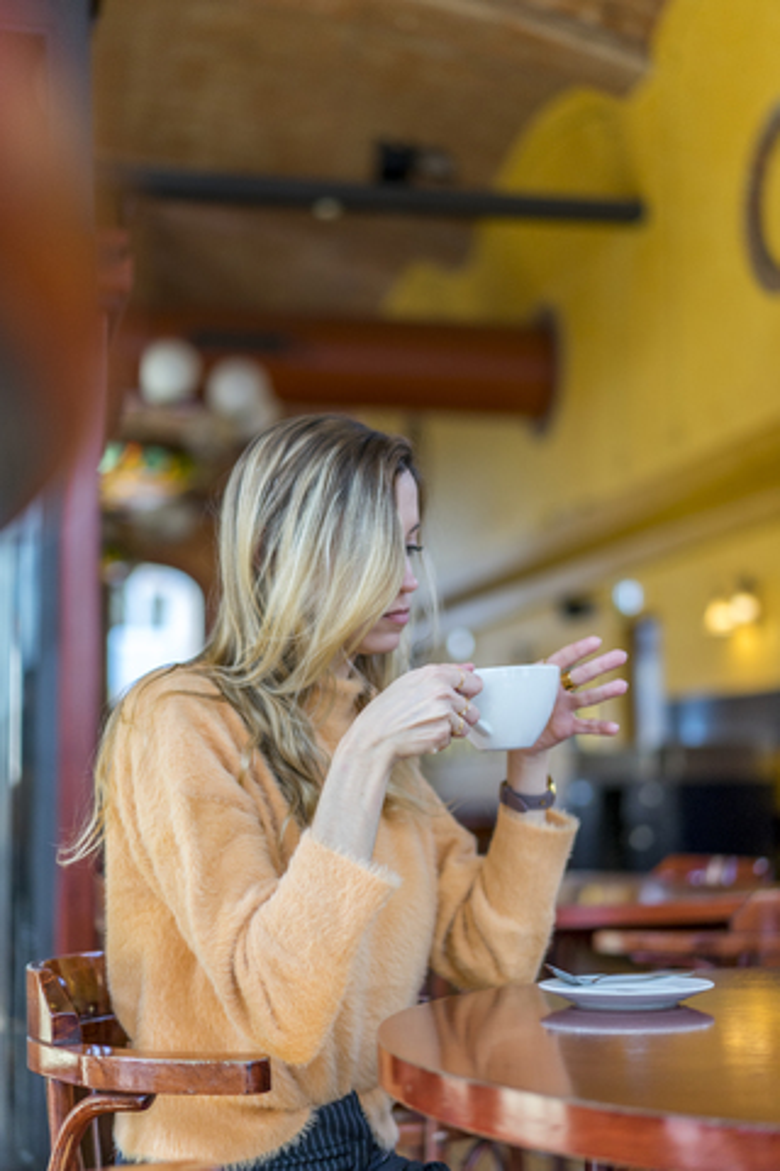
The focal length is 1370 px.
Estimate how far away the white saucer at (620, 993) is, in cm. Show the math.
Opposite edges: (540, 989), (712, 988)
Physical size ≈ 15.2 cm
Size in the image = √((712 − 540)² + (989 − 988)²) = 172 px
Distance from the camera = focal length × physical size / size in the image = 1370 × 15.2 / 172 = 121.1 cm
